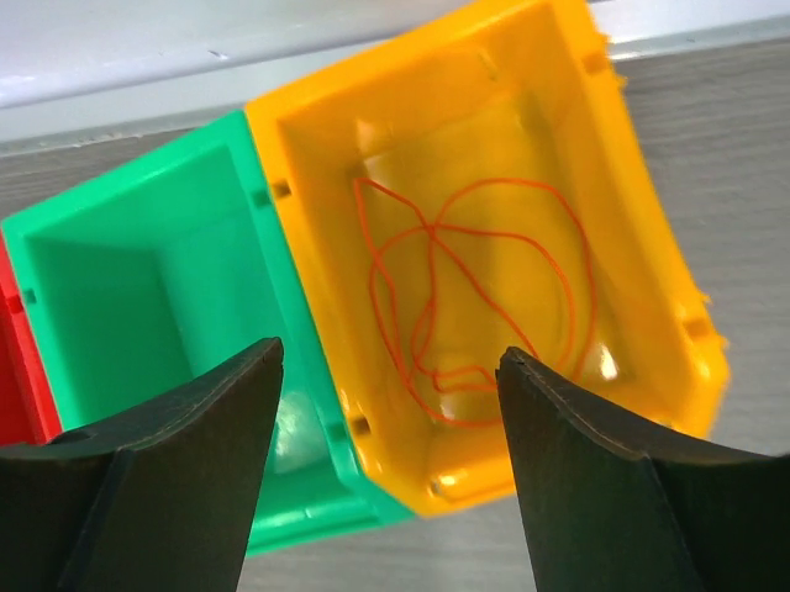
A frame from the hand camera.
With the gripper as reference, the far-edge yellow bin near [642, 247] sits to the right.
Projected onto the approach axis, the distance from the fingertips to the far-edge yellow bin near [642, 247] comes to 3.4 cm.
